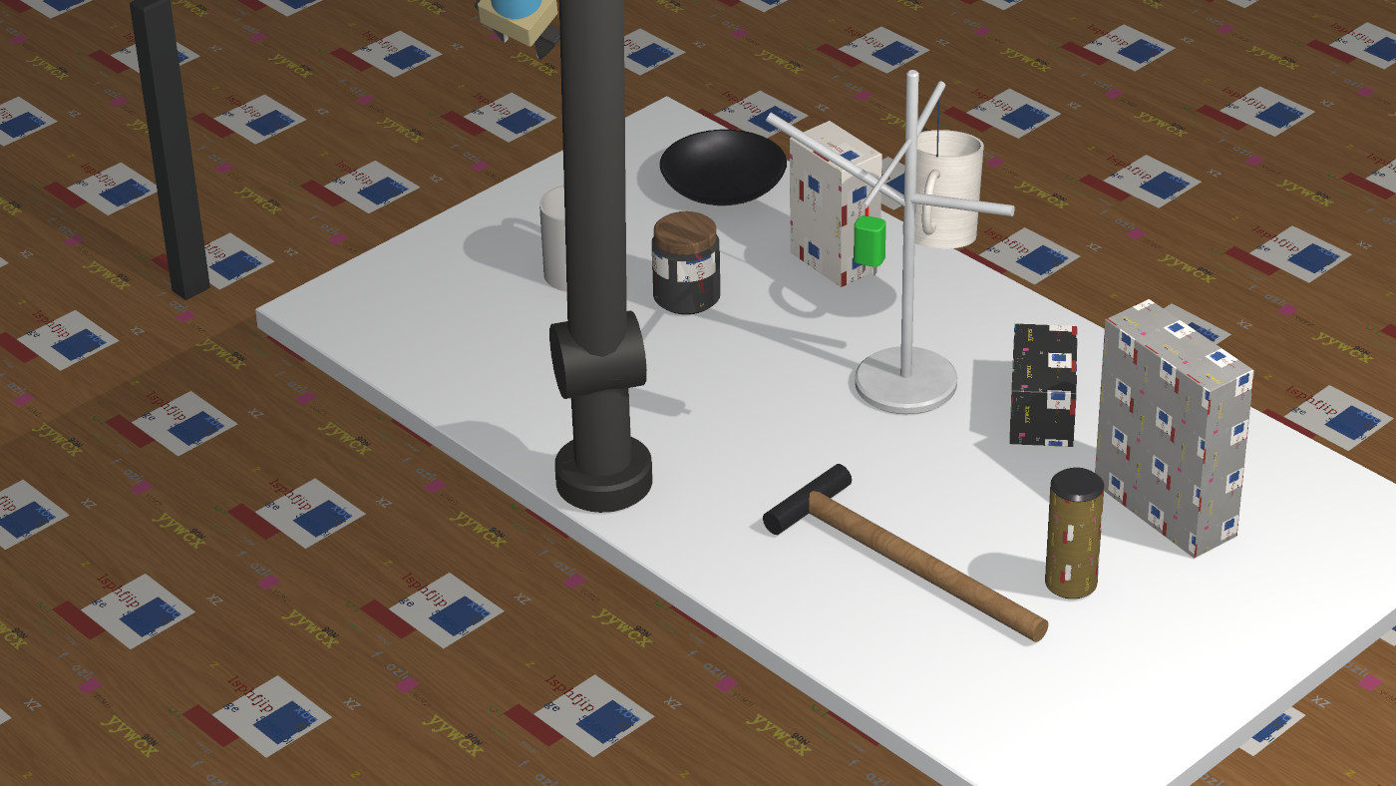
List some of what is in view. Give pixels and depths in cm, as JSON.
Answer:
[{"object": "box", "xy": [1043, 385], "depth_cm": 337.0}, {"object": "jar", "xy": [686, 262], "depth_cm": 356.3}]

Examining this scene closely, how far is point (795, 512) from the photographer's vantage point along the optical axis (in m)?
3.290

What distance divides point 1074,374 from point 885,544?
30.8 cm

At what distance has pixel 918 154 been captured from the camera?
3.426 meters

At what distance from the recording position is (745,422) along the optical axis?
3449 millimetres

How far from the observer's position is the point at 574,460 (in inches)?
131.64

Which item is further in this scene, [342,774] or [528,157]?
[528,157]

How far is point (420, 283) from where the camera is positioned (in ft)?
12.056

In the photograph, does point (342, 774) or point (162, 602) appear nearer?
point (342, 774)

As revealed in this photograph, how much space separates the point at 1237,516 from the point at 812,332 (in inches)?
22.43

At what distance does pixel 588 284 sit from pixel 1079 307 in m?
1.684

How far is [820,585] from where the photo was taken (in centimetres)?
322.7

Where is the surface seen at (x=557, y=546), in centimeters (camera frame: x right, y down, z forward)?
(-19.0, 20.7, 428.3)

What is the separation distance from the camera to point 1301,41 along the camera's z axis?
530.4 centimetres

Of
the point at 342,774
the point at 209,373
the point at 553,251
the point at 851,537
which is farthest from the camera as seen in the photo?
the point at 209,373

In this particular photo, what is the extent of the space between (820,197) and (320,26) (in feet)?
6.594

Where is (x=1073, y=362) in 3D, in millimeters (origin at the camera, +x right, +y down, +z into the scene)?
(403, -33, 3402)

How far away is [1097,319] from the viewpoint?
15.343ft
